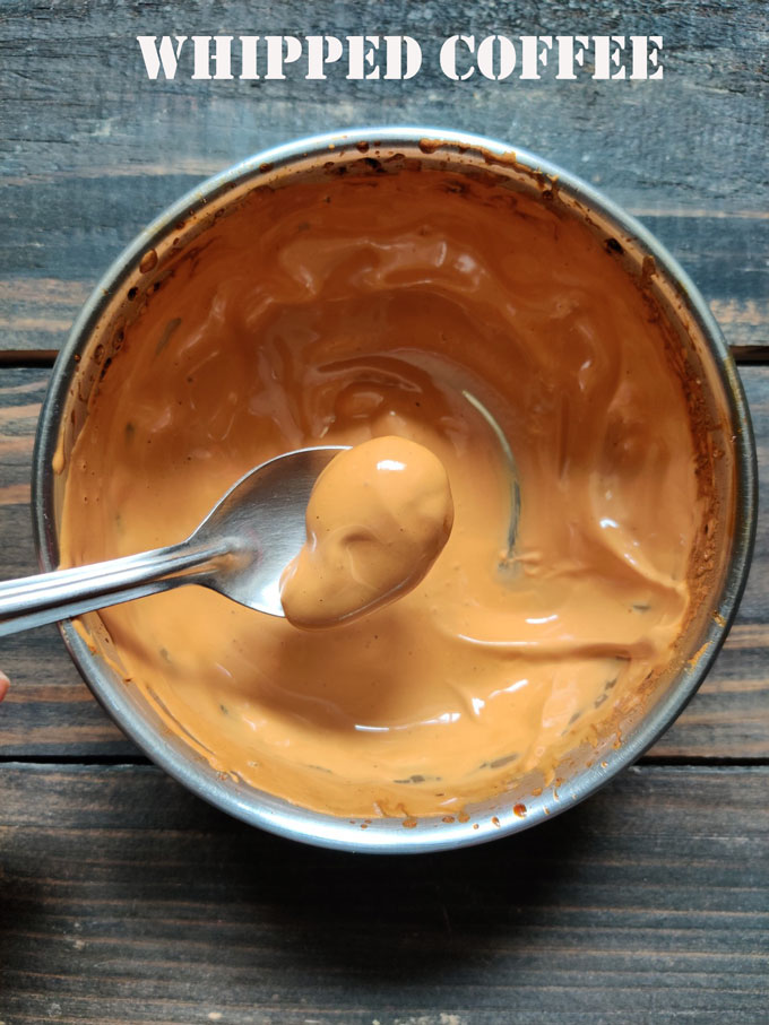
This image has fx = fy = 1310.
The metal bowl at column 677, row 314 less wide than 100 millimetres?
No.
